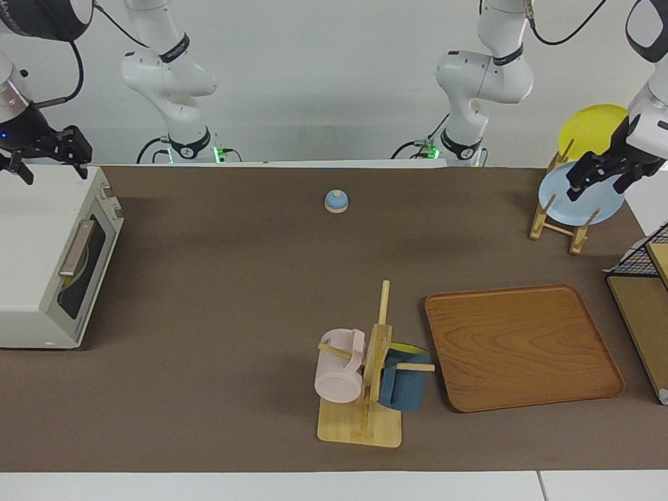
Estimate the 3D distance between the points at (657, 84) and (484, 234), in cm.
57.4
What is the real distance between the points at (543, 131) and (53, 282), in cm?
198.0
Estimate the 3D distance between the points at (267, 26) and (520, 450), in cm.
149.4
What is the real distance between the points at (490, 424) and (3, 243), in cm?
100.6
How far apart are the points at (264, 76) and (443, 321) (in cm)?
122.1
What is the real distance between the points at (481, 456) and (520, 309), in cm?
34.4
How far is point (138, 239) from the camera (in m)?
1.080
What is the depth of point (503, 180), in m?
1.219
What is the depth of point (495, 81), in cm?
110.4
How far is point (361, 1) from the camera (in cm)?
147.0
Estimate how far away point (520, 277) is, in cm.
103.2
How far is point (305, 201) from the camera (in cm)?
117.0
